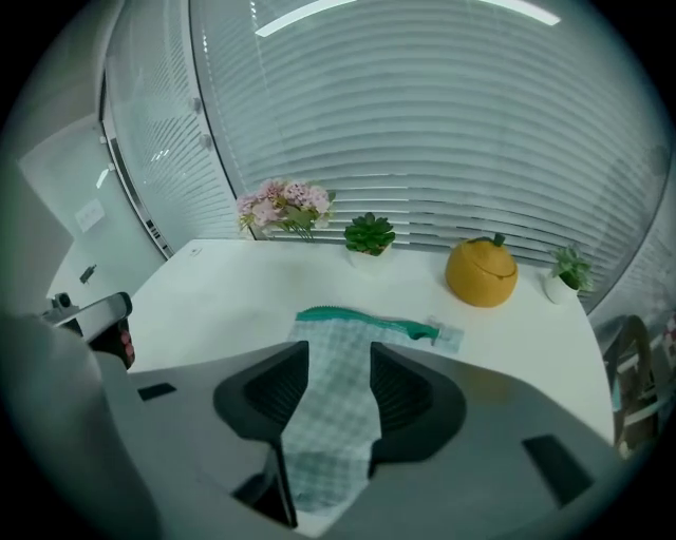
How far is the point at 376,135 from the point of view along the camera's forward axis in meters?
0.189

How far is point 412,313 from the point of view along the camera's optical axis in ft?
0.601

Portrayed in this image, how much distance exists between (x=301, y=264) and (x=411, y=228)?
209mm

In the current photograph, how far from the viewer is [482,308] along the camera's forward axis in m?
0.164

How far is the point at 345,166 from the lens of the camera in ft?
0.770

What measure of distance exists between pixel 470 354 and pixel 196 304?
0.444m

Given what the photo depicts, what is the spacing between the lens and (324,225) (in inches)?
8.67

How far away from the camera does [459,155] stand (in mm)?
165

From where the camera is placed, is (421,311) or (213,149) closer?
(421,311)

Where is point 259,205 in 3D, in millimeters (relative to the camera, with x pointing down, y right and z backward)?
(-110, -138, -247)

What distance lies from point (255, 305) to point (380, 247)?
208mm

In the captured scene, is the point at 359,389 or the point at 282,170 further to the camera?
the point at 282,170

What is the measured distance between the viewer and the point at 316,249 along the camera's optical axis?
0.314m

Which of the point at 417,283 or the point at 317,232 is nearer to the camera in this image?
the point at 417,283

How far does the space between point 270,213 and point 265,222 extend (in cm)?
1.8

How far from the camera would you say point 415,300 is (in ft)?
0.645

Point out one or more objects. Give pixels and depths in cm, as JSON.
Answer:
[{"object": "pouch", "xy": [336, 392], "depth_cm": 13.3}]

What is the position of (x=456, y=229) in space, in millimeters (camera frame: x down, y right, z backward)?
(-68, 203, -236)
